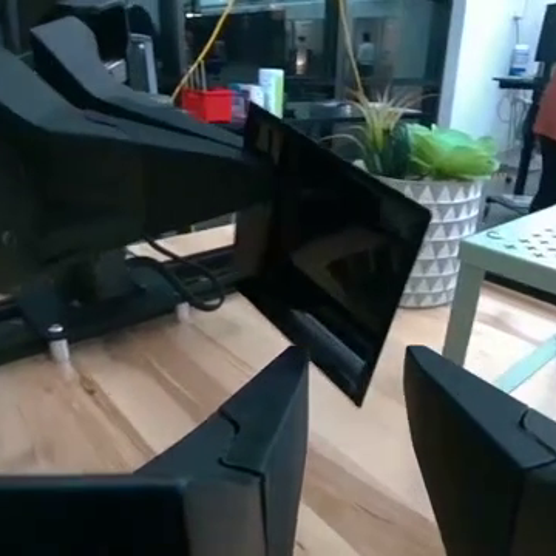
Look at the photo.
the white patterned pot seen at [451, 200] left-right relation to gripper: Right
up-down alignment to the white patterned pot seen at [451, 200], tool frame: 37mm down
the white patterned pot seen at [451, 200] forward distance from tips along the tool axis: 352mm
